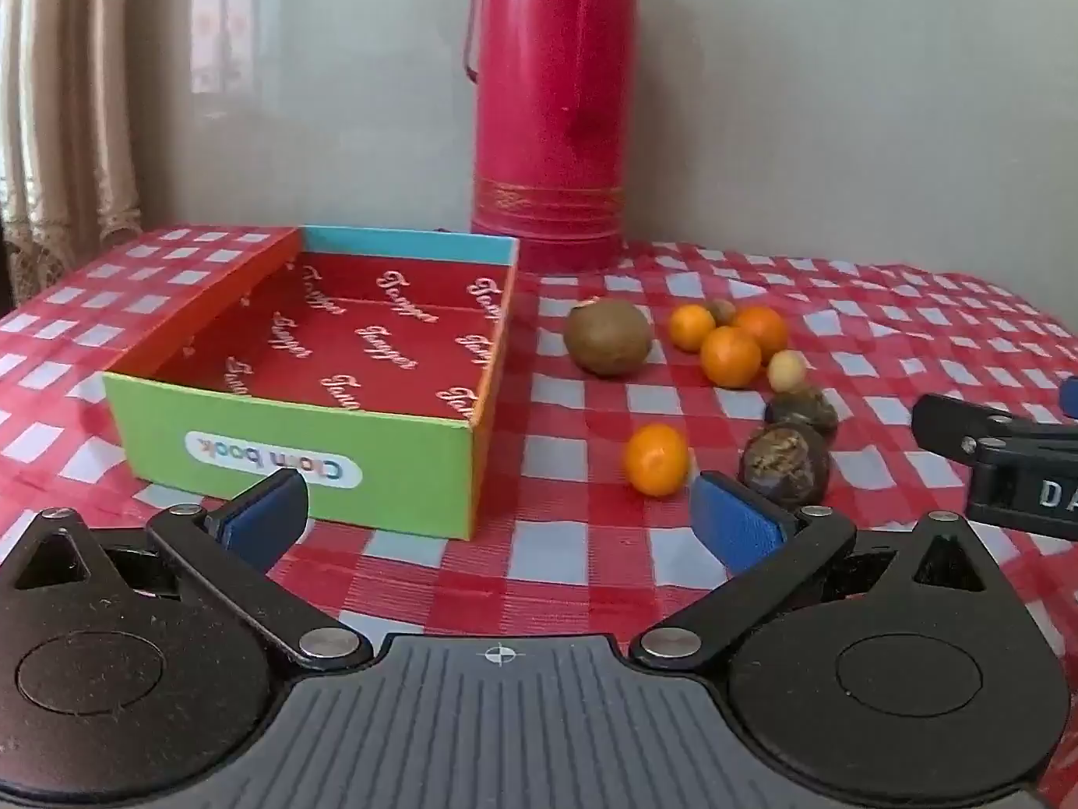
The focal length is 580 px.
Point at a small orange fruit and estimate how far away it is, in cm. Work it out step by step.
Location: (688, 321)
Endpoints: (675, 346), (702, 306)
Span in pixels = √((702 − 675)² + (346 − 306)²) = 48 px
Actual span ≈ 3.3 cm
Depth = focal length × actual span ÷ span in pixels = 580 × 3.3 ÷ 48 = 39.9 cm
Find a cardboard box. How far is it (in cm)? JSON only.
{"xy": [347, 356], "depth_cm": 35.2}
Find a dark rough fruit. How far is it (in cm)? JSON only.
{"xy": [783, 462], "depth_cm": 23.1}
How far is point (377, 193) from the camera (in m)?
0.650
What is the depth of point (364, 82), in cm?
60.0
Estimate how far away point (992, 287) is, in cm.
56.7
